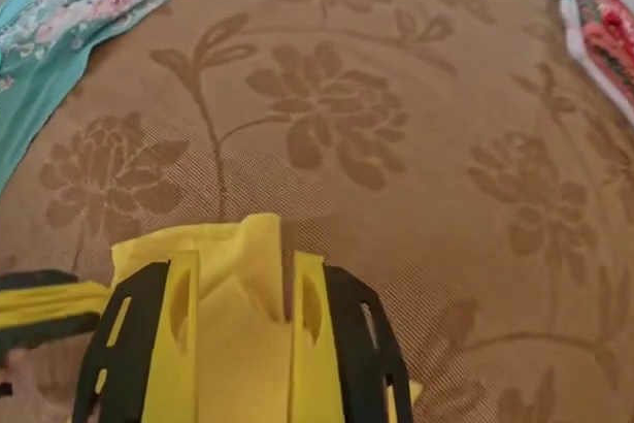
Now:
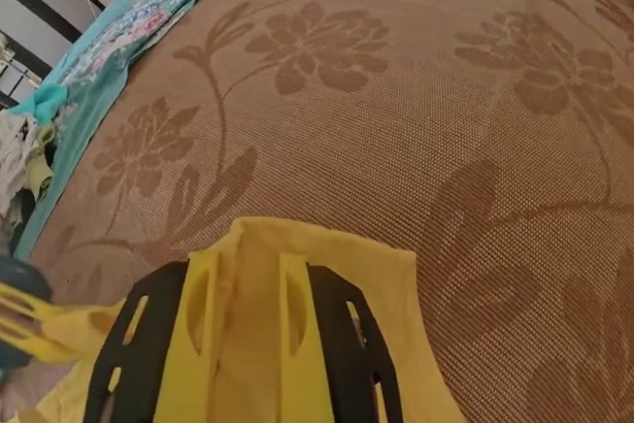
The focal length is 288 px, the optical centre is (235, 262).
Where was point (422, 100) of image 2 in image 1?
[432, 219]
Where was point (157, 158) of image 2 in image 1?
[131, 200]
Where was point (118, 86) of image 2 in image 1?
[71, 73]
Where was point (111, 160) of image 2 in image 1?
[65, 181]
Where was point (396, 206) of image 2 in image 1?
[397, 328]
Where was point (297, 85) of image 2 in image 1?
[311, 158]
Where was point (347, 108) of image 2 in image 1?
[364, 209]
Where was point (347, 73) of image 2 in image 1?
[367, 163]
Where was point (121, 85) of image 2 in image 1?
[76, 74]
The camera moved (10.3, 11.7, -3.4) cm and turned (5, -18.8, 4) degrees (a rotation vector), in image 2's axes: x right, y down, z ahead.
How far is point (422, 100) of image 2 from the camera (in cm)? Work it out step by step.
Same point in image 1: (432, 219)
Lens distortion: too large to triangulate
Estimated depth ~ 22.6 cm
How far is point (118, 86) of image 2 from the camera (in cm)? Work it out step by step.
Same point in image 1: (71, 73)
Lens distortion: too large to triangulate
Estimated depth ~ 57.3 cm
